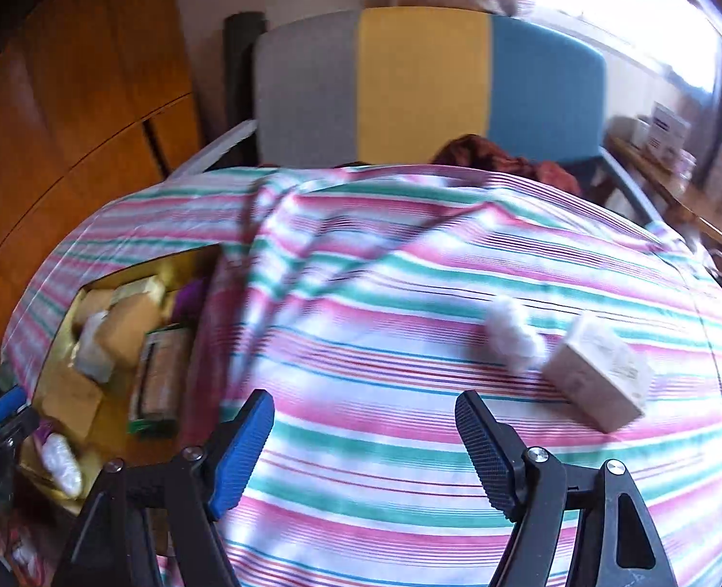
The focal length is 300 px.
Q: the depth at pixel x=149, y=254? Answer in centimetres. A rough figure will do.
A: 37 centimetres.
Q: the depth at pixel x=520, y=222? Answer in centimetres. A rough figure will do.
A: 35 centimetres.
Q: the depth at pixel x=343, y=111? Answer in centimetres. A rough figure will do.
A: 78 centimetres.
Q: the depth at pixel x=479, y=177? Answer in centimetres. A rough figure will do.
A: 38 centimetres.
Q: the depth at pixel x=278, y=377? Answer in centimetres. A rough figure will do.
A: 22 centimetres.
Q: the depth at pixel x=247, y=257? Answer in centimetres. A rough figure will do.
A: 33 centimetres.
